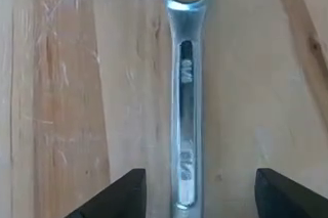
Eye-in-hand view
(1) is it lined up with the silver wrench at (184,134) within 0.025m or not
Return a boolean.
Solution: true
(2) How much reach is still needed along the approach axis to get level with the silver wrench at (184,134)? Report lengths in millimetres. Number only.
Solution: 14
